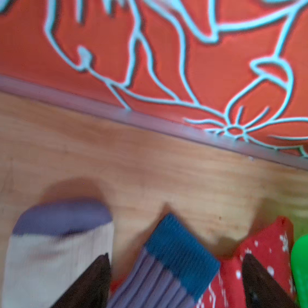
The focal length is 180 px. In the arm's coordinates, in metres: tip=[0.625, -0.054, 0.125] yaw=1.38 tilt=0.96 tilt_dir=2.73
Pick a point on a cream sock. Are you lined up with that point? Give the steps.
Cream sock: pixel (55, 256)
Spot straight below the gripper: (145, 259)
Error right in the image ≈ -0.077 m
Error up in the image ≈ 0.002 m
Image right, in the arm's axes = (cos(yaw), sin(yaw)) = (cos(1.38), sin(1.38)) = (0.190, 0.982)
Image up, in the arm's axes = (-sin(yaw), cos(yaw)) = (-0.982, 0.190)
Move = error right * image right + error up * image up = -0.077 * (0.190, 0.982) + 0.002 * (-0.982, 0.190) = (-0.017, -0.075) m
Goal = tip + move = (0.625, -0.054) + (-0.017, -0.075) = (0.608, -0.129) m
Length of the move = sqrt((-0.017)^2 + (-0.075)^2) = 0.077 m
Lined up (within 0.02 m)? 0.077 >= 0.02, so no
